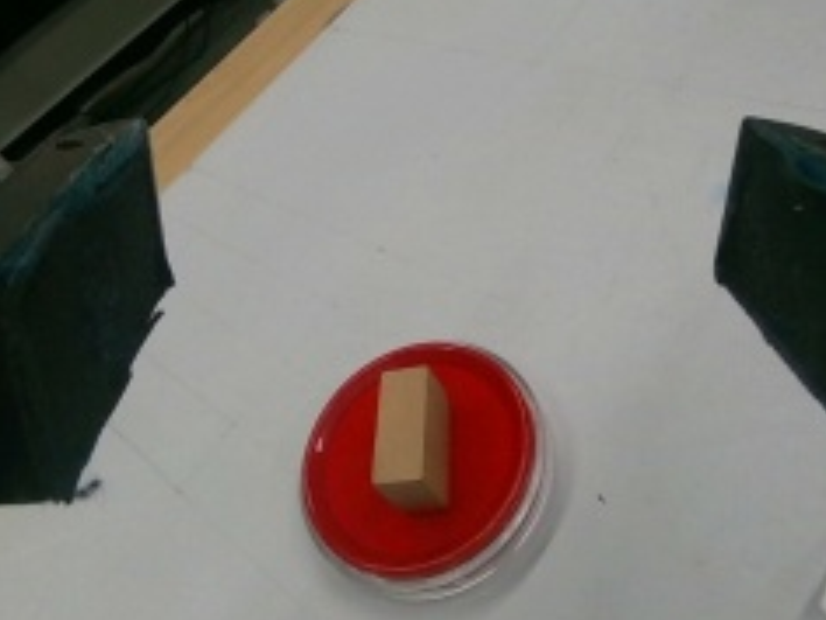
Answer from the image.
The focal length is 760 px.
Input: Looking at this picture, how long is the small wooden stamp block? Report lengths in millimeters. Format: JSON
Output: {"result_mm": 39}
